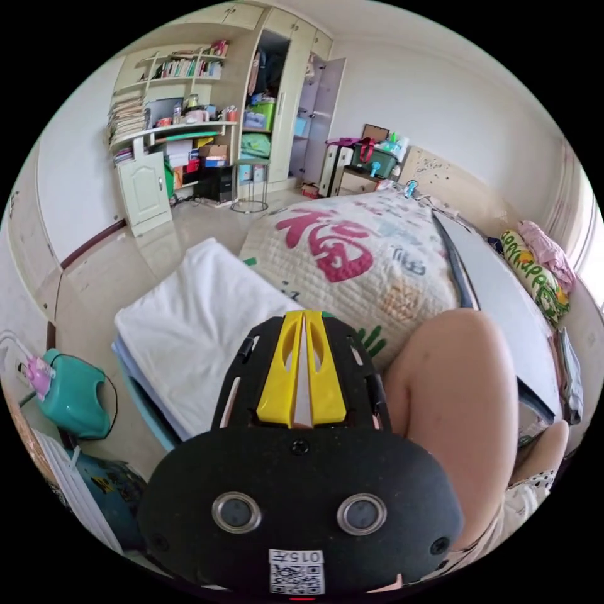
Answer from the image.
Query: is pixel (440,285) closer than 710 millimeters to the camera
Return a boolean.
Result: True
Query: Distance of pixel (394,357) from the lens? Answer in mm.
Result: 340 millimeters
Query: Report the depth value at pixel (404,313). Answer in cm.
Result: 31.8 centimeters
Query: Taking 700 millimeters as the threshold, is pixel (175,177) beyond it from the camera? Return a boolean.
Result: True
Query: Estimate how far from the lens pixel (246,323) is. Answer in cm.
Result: 34.4 centimeters
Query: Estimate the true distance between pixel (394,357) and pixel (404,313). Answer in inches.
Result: 3.8 inches
